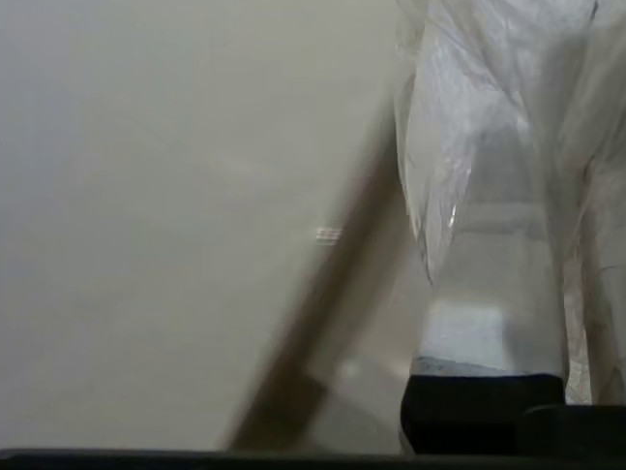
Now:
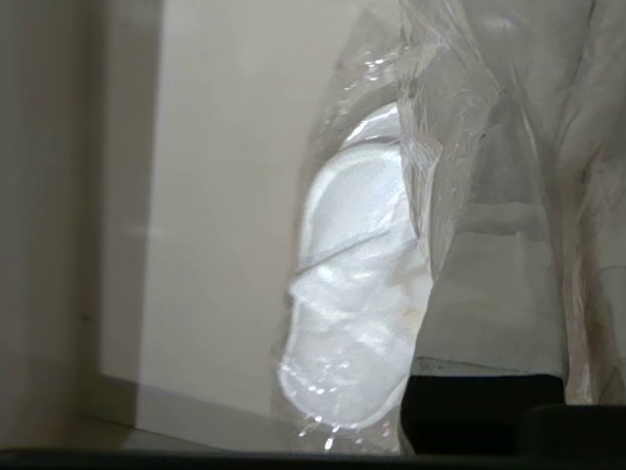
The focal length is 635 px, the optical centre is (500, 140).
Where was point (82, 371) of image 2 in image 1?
[291, 360]
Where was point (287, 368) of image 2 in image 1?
hidden
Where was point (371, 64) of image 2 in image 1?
hidden
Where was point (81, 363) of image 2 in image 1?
[295, 352]
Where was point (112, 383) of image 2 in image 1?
[309, 377]
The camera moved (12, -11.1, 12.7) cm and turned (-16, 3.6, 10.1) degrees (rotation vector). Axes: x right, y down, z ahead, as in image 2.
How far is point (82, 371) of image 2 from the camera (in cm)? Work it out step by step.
Same point in image 1: (291, 360)
Lens distortion: small
Without the rotation = (291, 360) rotated by (16, -3.6, -10.1) degrees = (286, 212)
Parallax in x = 286 - 82 = 204 px
Pixels from centre = 286 - 500 = -214 px
Depth = (focal length * move right - pixels from centre * move ahead) / parallax = (635 * 12 - (-214) * 12.7) / 204 = (7620 - (-2717.8)) / 204 = 10337.8 / 204 = 50.7 cm
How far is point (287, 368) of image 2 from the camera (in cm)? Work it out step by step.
Same point in image 1: hidden, so can't triangulate
Depth by eye: about 47.1 cm
